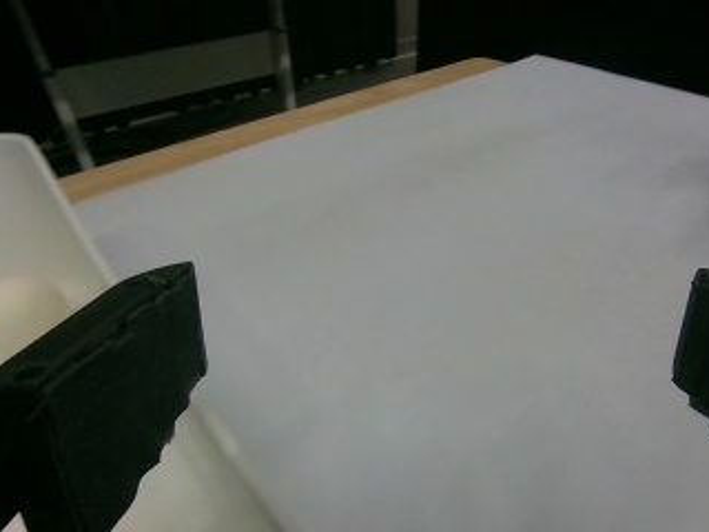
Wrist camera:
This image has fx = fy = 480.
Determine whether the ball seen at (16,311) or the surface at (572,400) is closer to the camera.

the surface at (572,400)

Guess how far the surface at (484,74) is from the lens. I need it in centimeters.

59.7 cm

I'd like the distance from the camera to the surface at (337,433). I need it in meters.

0.212 m

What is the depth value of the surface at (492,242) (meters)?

0.319 m

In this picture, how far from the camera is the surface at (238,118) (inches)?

85.6 in

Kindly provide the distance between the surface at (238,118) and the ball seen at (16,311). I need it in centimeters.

205.7 cm

